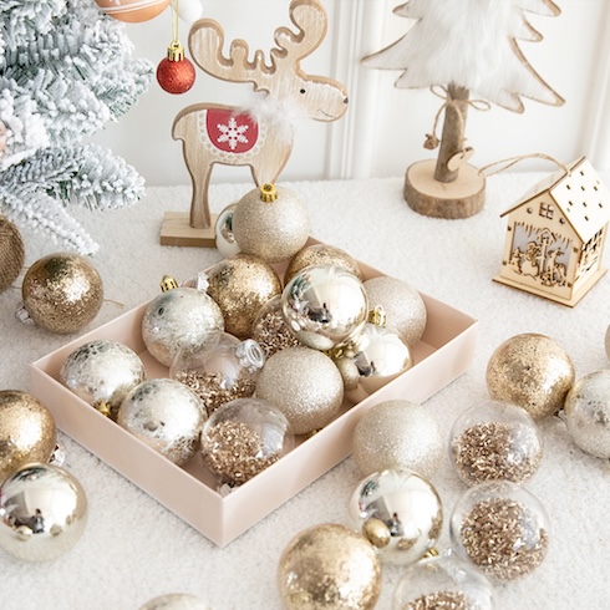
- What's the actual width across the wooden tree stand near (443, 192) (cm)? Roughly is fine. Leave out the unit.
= 7
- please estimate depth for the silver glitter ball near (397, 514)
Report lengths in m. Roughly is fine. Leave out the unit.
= 1.07
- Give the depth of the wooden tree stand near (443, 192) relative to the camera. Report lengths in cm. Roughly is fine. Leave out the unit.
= 143
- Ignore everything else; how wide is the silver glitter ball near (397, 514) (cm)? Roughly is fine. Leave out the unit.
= 6
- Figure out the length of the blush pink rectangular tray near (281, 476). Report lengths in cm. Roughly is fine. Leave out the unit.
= 26
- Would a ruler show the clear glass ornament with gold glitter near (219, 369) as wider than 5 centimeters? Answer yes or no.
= Yes
